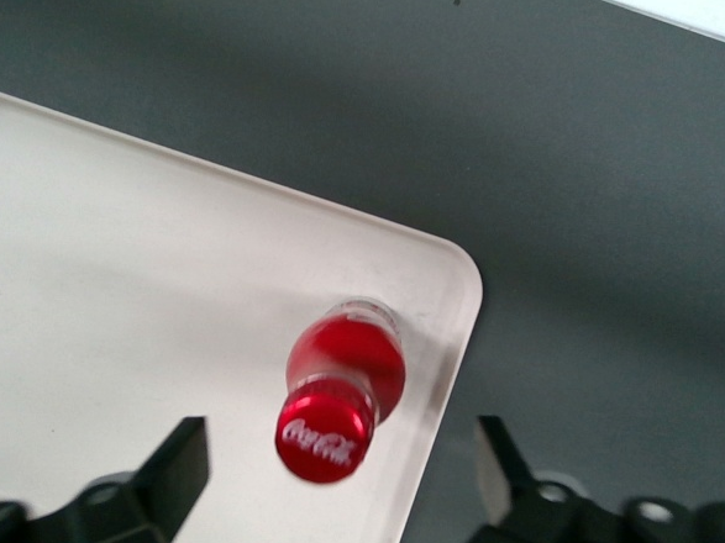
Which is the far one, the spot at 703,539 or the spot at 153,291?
The spot at 153,291.
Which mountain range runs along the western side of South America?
The Andes run along the western side of South America.
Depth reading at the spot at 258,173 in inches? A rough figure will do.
~12 inches.
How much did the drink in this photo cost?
The photo doesn't show what it cost, so I can't tell.
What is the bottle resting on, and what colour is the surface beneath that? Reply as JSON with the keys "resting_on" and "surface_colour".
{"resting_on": "cream tray", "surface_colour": "dark grey"}
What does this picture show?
A robot gripper's two dark fingers reach in from the bottom edge, near a small red-capped bottle standing on a pale tray on a dark grey surface.
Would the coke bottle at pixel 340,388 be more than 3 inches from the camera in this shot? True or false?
True.
